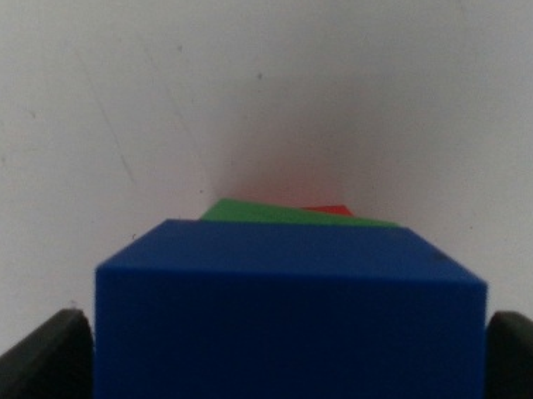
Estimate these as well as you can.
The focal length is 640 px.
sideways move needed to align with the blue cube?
right 0.1 cm
